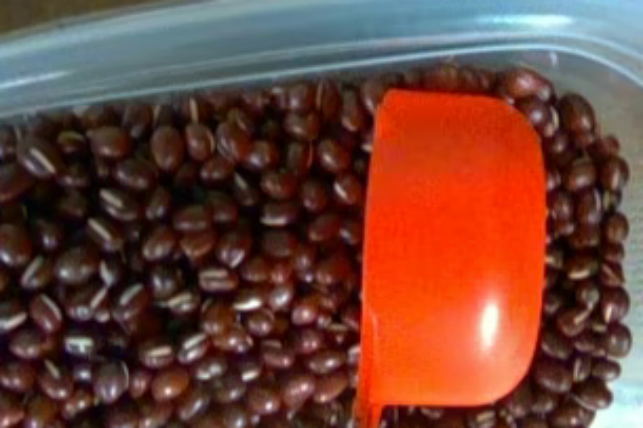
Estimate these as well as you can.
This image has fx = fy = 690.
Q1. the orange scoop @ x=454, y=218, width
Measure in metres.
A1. Close to 0.030 m.

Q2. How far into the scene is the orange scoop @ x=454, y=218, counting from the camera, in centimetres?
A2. Its depth is about 10.8 cm.

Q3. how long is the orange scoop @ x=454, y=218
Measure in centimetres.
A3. Probably 5.3 cm.

